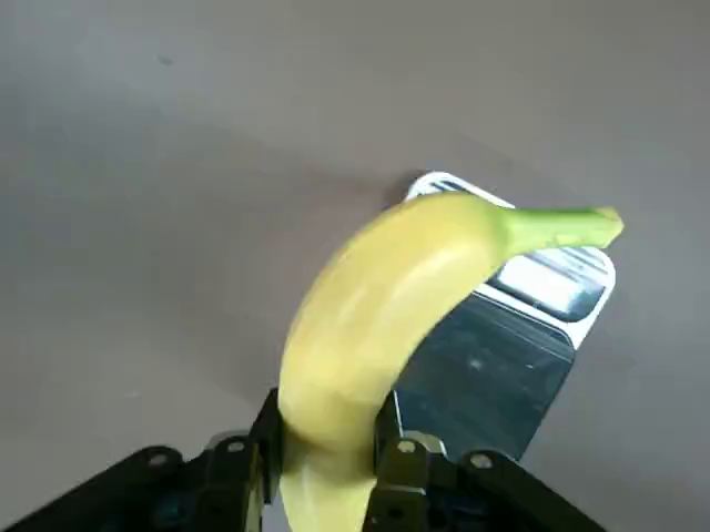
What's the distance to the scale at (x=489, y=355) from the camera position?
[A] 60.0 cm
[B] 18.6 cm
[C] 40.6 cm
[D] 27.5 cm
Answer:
D
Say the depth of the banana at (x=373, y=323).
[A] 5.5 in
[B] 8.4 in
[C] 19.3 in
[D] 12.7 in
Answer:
A
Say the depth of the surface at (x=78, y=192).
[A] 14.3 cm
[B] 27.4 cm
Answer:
B
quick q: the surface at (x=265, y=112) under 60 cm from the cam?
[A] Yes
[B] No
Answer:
A
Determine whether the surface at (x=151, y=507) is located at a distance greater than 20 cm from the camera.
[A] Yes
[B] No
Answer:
B
